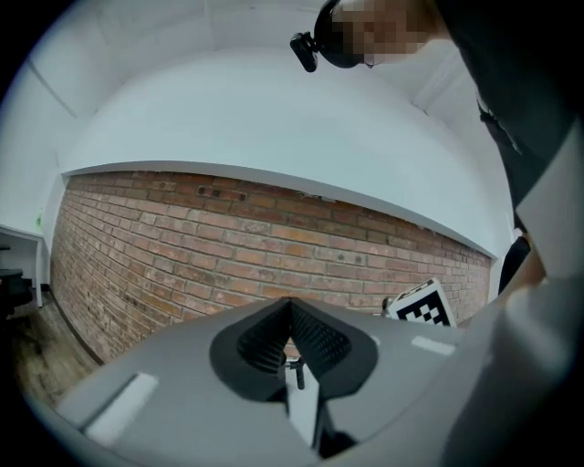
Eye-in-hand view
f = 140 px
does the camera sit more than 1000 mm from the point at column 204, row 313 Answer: no
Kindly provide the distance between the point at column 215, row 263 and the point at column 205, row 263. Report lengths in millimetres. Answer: They're about 42 mm apart.
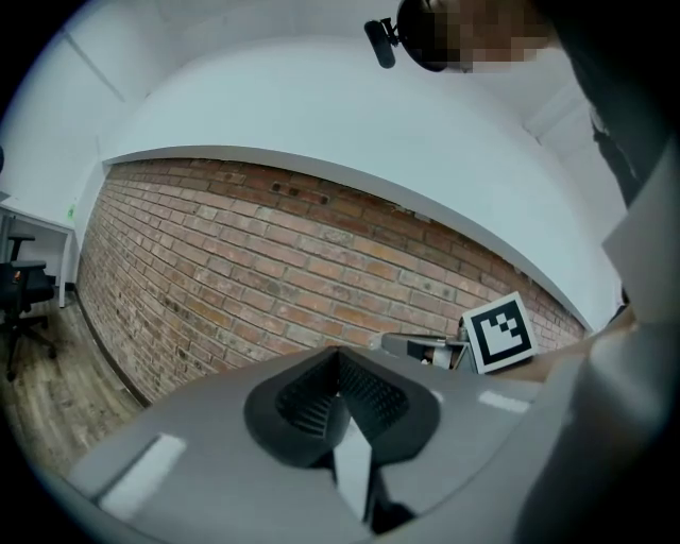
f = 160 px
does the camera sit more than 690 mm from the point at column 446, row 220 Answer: no
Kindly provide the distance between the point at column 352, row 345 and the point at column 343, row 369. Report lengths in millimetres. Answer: They're about 430 mm apart.
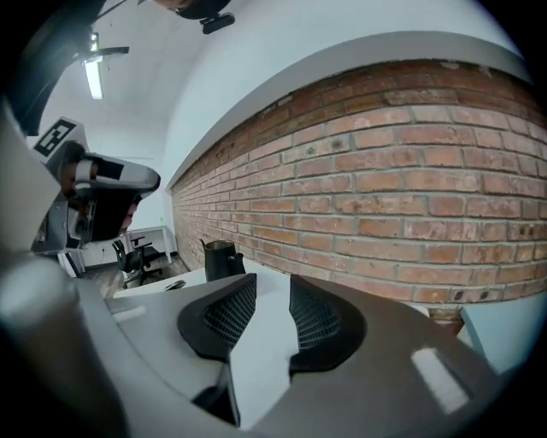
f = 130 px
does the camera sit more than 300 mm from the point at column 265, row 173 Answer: yes
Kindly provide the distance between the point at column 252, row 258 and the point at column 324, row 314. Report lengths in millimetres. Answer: They're about 578 mm apart.
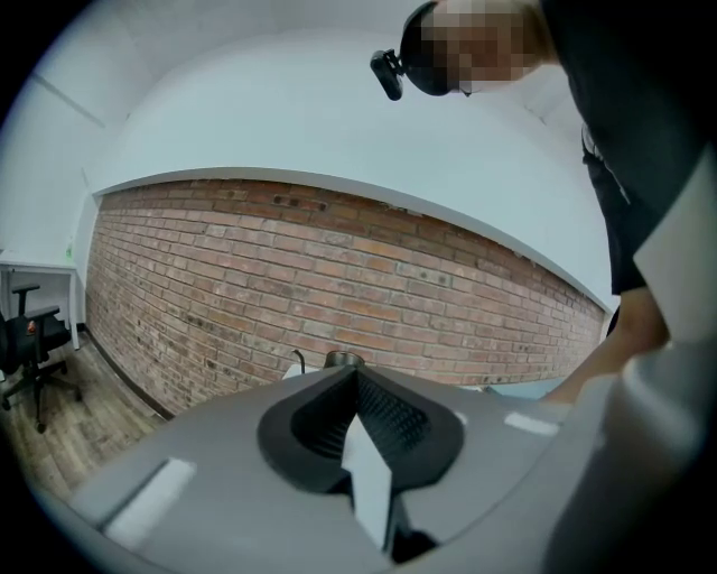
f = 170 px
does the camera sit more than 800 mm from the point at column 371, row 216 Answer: no
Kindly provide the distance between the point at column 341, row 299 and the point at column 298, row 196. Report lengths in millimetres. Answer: They're about 442 mm apart.
